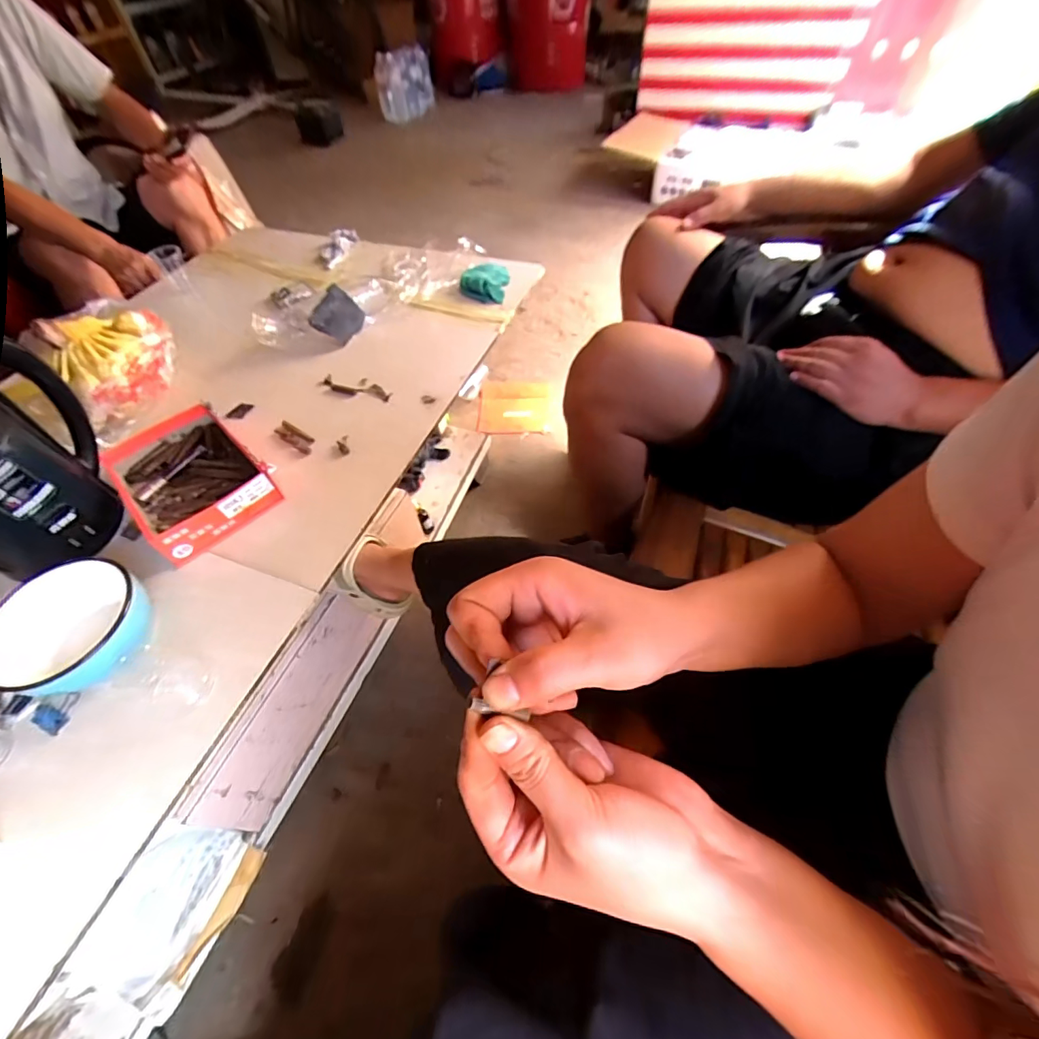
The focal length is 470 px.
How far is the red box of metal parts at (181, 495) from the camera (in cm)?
62.6
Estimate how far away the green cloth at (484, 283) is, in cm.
90.9
